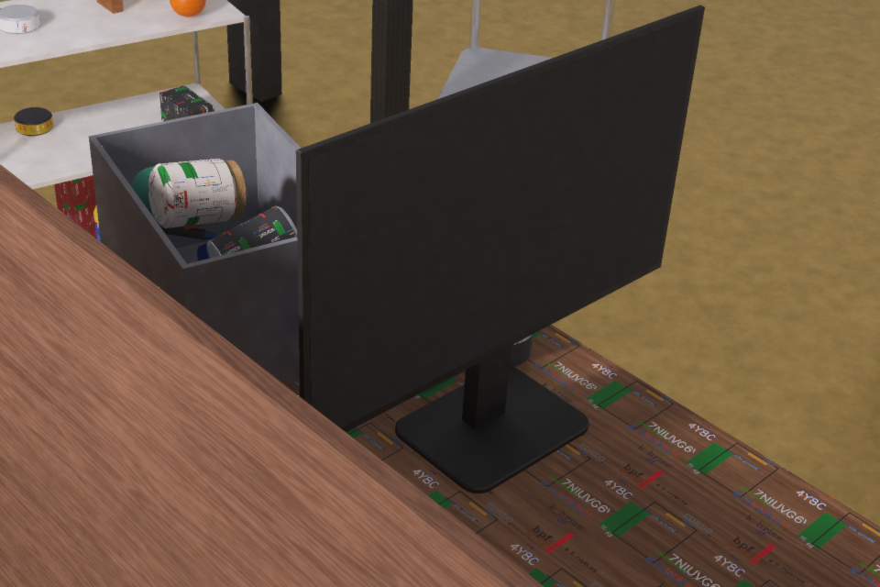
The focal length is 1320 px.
Input: What's the distance from my viewpoint to the jar at pixel column 196, row 192, in metres?
Output: About 1.78 metres
Input: Give me the depth of the monitor at pixel column 486, row 242. Measure in metres.
Output: About 1.53 metres
Input: What distance separates pixel column 515, row 459 from the camera, in metres?
Output: About 1.67 metres
Input: Next, the distance between the jar at pixel column 196, row 192 and the monitor at pixel column 486, row 242. Measure in metres.
Output: About 0.46 metres
Input: From the camera's point of view, is pixel column 742, row 405 more than 2 metres away?
Output: Yes
Input: Identify whichever of pixel column 641, row 531 and pixel column 27, row 138 lies farther from the camera.
Output: Pixel column 27, row 138
Input: What is the direct line distance between pixel column 515, row 459 and pixel column 641, row 531, in metres?
Output: About 0.18 metres
